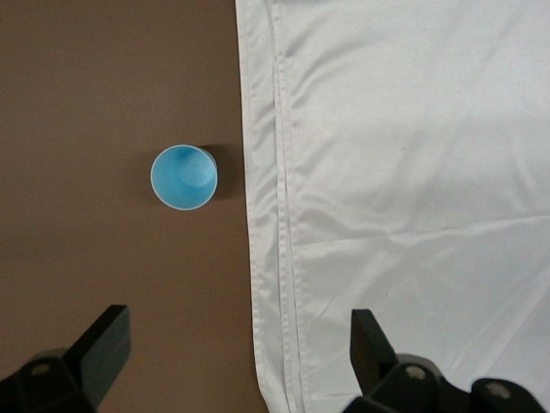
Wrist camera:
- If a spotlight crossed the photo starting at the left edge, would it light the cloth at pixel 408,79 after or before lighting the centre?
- after
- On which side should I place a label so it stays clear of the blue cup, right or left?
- right
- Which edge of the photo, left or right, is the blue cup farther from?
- right
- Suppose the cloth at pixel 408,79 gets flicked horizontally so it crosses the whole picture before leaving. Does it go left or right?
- left
